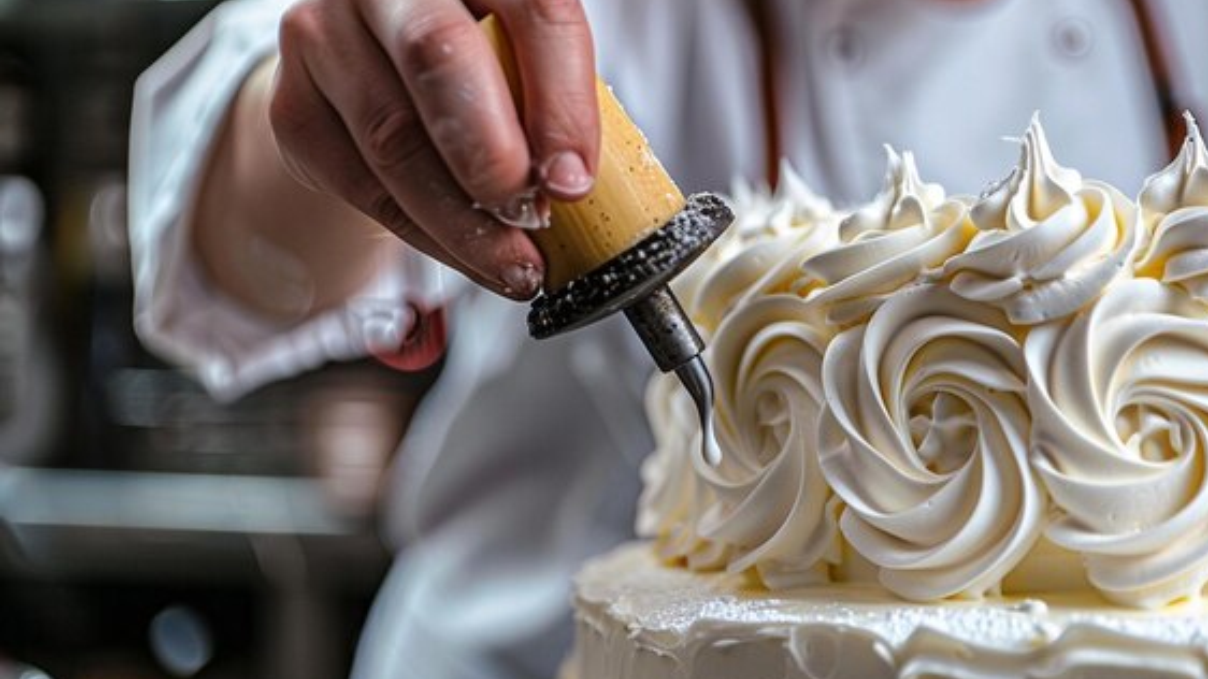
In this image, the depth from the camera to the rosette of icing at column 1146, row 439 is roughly 79 centimetres.
